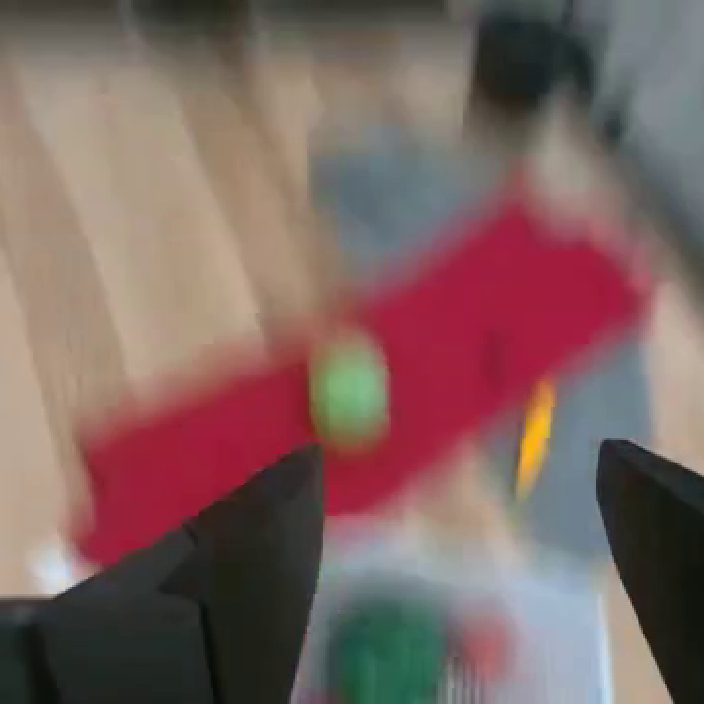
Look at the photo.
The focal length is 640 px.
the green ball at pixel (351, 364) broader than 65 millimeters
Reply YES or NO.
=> NO
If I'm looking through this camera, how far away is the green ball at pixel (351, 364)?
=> approx. 377 millimeters
